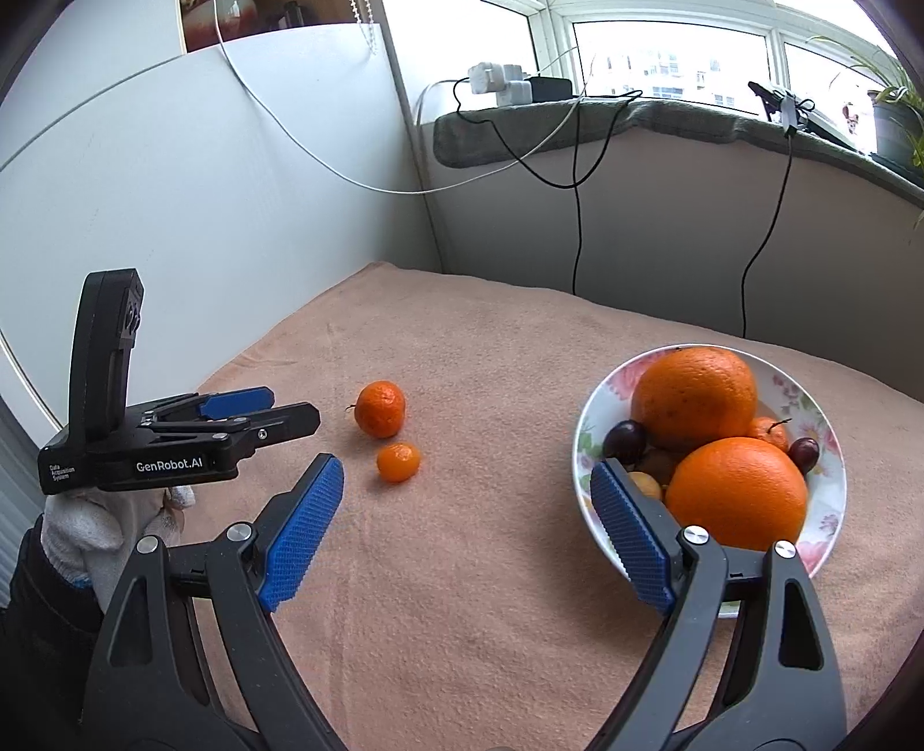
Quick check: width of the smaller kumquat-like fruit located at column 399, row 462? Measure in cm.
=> Around 2.8 cm.
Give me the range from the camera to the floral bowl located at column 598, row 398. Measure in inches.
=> Around 7.8 in.
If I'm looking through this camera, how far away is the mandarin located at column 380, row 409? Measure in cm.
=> Around 23.4 cm.
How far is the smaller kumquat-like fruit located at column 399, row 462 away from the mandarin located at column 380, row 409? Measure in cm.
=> Around 4.2 cm.
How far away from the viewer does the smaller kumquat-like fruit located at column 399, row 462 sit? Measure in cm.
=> Around 21.0 cm.
